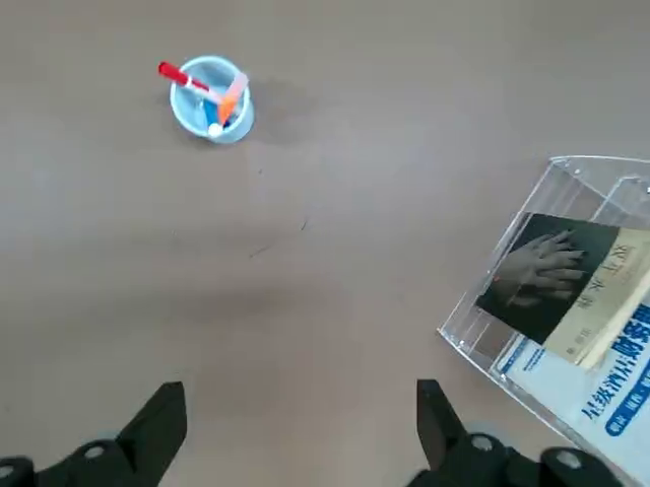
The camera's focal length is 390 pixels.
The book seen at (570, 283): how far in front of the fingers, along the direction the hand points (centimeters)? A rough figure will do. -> 31cm or so.
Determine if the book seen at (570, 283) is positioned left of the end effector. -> no
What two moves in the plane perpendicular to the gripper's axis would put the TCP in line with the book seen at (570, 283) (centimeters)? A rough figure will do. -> You'd move 30cm right and 3cm down.
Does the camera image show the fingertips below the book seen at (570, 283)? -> Yes.
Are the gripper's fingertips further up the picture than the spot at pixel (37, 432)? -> Yes.
